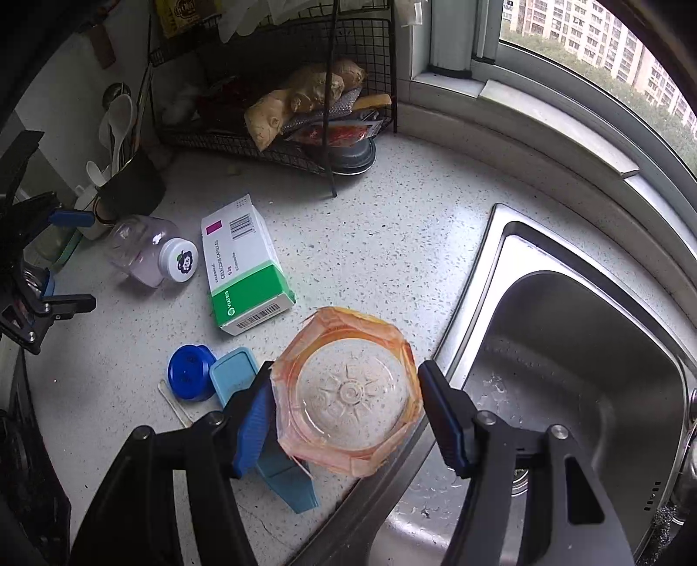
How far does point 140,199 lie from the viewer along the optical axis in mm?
259

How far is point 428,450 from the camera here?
163 mm

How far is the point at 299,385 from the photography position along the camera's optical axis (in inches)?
3.59

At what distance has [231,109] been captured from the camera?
0.845 ft

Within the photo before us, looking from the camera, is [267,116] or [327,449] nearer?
[327,449]

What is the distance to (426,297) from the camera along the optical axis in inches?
8.29

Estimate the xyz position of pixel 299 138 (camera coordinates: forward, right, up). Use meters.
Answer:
(0.221, -0.051, 0.154)

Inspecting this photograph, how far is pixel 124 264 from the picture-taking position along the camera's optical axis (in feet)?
0.65

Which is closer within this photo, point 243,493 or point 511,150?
point 243,493

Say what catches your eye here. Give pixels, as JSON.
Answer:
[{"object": "window", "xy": [610, 52]}]

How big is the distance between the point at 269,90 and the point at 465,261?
326 mm

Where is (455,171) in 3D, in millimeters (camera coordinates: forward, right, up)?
(274, 122, 149)

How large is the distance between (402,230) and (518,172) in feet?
0.61

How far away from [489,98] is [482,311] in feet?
0.80

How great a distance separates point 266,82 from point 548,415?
666 millimetres

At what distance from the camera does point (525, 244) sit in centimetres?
23.3

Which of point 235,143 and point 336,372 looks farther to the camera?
point 235,143

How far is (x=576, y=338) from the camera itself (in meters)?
0.26
